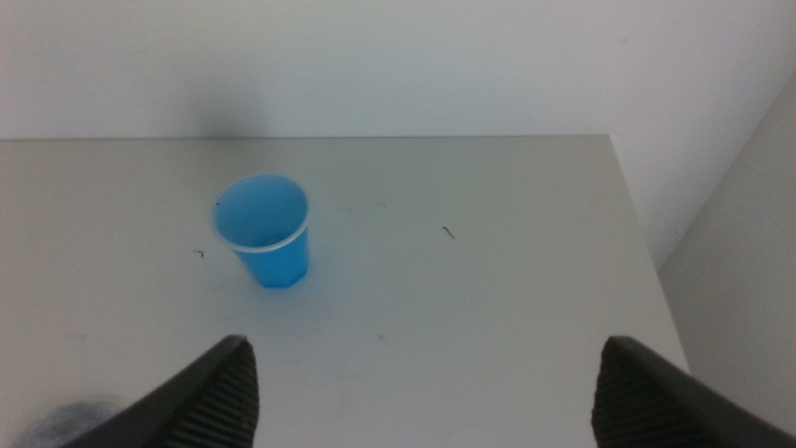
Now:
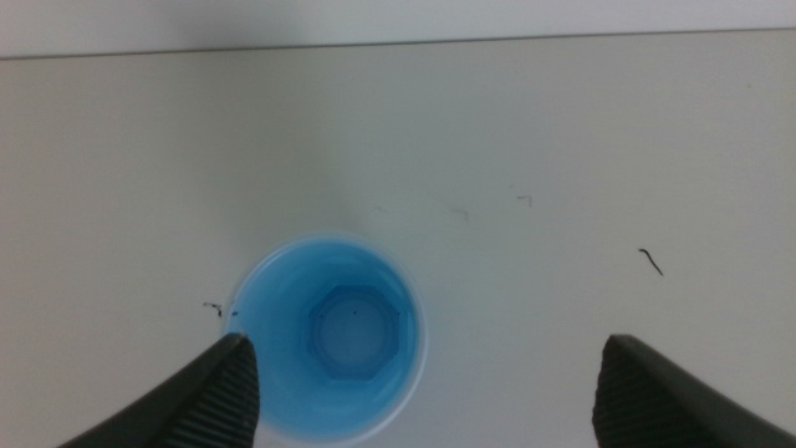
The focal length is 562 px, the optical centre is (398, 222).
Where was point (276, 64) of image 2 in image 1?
[251, 144]
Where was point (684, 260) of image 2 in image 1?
[466, 232]
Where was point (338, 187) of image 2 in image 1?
hidden
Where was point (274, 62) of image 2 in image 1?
[249, 143]
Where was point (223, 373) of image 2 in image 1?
on the gripper
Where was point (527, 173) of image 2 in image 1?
[384, 193]
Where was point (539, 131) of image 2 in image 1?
[391, 175]
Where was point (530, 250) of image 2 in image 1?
[384, 228]
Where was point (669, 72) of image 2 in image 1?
[460, 151]
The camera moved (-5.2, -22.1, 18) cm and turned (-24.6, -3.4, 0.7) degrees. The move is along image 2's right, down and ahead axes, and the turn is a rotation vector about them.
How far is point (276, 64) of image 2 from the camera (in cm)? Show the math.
Match in image 1: (251, 144)
Lens distortion: small
Corrected for the turn = (251, 144) rotated by (24.6, 3.4, -0.7) degrees = (262, -130)
Parallax in y = -130 - 64 = -194 px
Pixels from centre = -130 - 222 = -352 px
Depth = (focal length * move down - pixels from centre * move ahead) / parallax = (562 * (-22.1) - (-352) * 18) / (-194) = (-12420.2 - (-6336)) / (-194) = -6084.2 / (-194) = 31.4 cm
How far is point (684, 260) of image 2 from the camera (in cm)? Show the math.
Match in image 1: (466, 232)
Lens distortion: small
Corrected for the turn = (466, 232) rotated by (24.6, 3.4, -0.7) degrees = (507, -26)
Parallax in y = -26 - 260 = -286 px
Pixels from centre = -26 - 222 = -248 px
Depth = (focal length * move down - pixels from centre * move ahead) / parallax = (562 * (-22.1) - (-248) * 18) / (-286) = (-12420.2 - (-4464)) / (-286) = -7956.2 / (-286) = 27.8 cm
